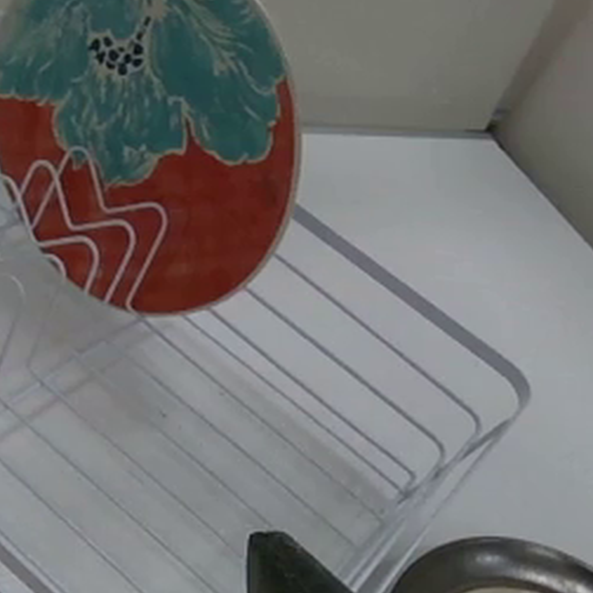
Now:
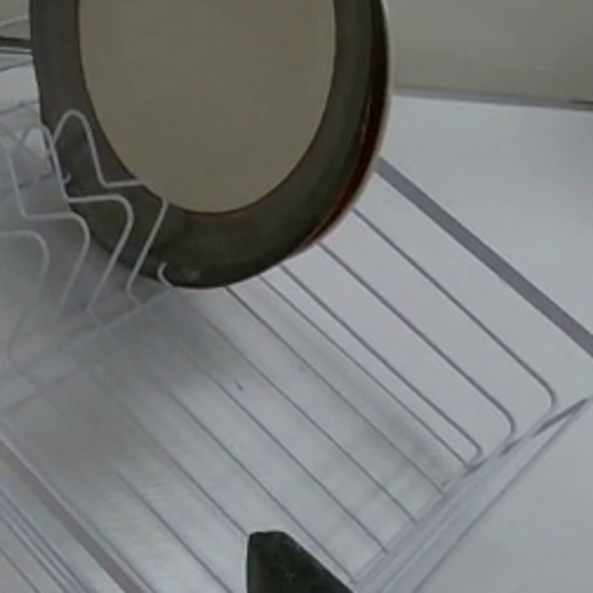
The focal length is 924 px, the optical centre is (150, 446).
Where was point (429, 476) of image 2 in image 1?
[367, 504]
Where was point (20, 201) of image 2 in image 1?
out of view
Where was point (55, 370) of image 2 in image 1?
out of view
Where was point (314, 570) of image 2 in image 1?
on the gripper
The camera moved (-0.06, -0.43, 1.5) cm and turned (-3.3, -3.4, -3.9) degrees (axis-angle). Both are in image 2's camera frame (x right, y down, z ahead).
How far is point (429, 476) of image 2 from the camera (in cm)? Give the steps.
In image 1: (367, 504)
Lens distortion: small
Corrected for the turn = (367, 504) rotated by (3.3, 3.4, 3.9) degrees = (422, 468)
Parallax in y = 468 - 476 = -8 px, too small to triangulate
Estimated depth ≈ 55.1 cm
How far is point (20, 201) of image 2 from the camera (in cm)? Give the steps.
In image 1: out of view, so can't triangulate
Estimated depth ≈ 57.2 cm
